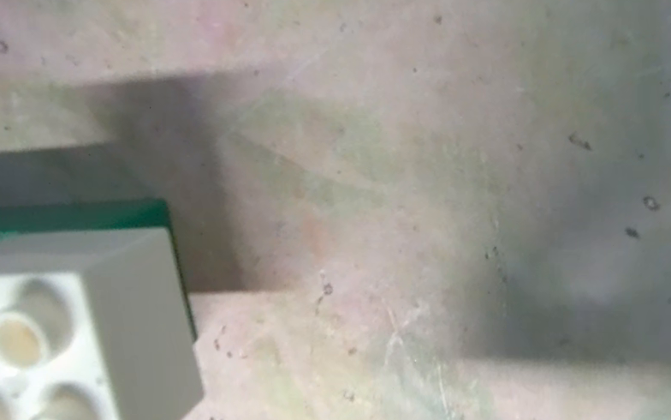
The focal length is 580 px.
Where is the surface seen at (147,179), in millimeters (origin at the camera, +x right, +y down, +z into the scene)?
(-37, -6, 137)

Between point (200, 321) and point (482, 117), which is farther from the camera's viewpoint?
point (200, 321)

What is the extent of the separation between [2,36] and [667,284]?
5.61 inches

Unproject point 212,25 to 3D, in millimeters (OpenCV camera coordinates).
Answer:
(-22, -33, 121)

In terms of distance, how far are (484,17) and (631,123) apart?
0.031m

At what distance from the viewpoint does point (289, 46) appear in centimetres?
11.5

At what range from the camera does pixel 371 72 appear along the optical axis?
4.30 inches

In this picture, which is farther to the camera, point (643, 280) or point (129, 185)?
point (129, 185)

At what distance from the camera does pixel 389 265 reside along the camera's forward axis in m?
0.119

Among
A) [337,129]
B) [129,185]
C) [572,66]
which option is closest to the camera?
[572,66]

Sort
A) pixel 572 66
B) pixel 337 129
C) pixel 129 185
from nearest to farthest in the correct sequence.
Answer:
pixel 572 66
pixel 337 129
pixel 129 185

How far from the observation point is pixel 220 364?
0.144 meters

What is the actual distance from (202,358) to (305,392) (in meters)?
0.025

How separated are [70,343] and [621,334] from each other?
92mm

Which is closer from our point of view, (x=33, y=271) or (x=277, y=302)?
(x=33, y=271)

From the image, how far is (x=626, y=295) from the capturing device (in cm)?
10.0

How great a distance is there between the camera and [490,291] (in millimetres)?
112

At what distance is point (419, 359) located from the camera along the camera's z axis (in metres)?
0.123

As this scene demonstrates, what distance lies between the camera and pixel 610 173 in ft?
0.312

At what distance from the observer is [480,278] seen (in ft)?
0.367

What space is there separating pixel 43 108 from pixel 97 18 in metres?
0.024

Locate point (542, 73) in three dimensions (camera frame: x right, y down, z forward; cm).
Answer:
(3.6, -2.2, 9.6)
